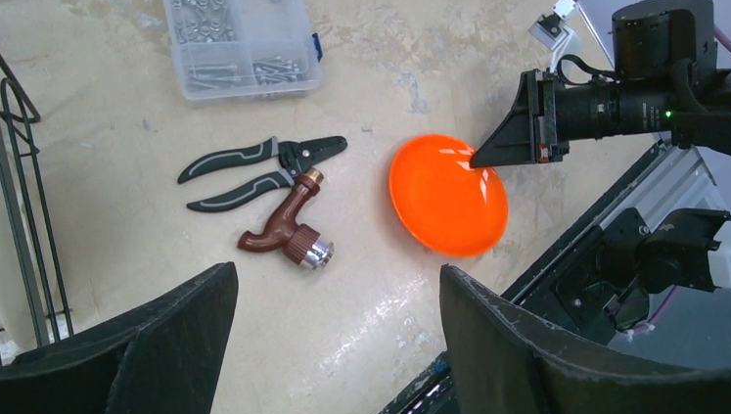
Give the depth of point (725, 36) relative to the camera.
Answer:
It's about 587 mm away.
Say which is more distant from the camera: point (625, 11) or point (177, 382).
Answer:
Point (625, 11) is the farther one.
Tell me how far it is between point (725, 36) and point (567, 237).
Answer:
Approximately 360 mm.
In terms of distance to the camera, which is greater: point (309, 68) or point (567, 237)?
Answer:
Point (567, 237) sits farther back.
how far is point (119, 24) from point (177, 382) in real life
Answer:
Just about 420 mm.
